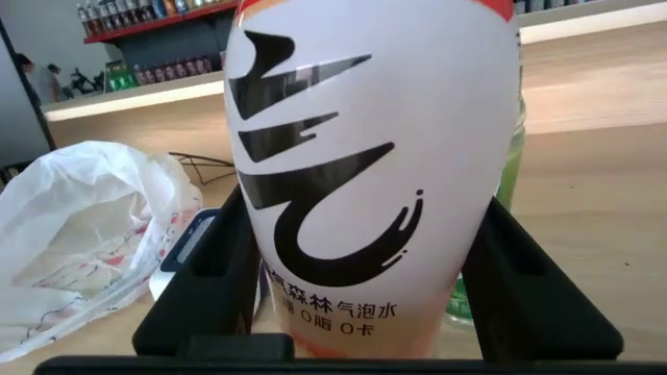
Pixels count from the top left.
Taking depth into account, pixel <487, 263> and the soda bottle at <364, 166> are 4.6 centimetres apart.
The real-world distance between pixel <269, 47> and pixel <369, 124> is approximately 2.4 centimetres.
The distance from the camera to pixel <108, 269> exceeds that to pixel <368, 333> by 35.4 centimetres.
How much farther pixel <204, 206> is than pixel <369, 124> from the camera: 50.2 centimetres.
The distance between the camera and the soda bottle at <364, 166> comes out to 6.7 centimetres.
